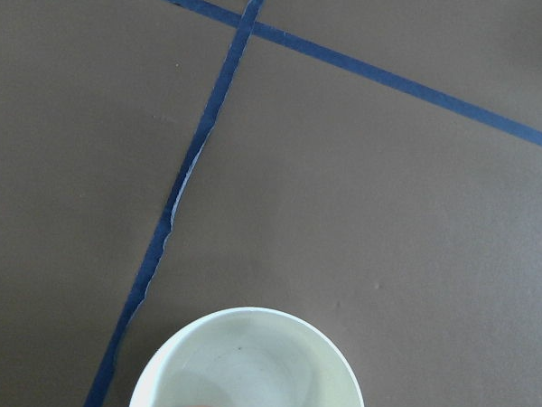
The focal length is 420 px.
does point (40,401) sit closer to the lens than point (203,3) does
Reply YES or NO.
YES.
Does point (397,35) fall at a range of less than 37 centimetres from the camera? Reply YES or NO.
YES.
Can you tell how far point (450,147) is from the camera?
Approximately 28.7 centimetres.
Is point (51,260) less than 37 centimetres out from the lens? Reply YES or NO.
YES.
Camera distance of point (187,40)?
Approximately 28.3 centimetres.
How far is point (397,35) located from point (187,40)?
Approximately 14.5 centimetres.
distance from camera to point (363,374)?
Approximately 26.6 centimetres.
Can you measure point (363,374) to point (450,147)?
Approximately 16.2 centimetres.
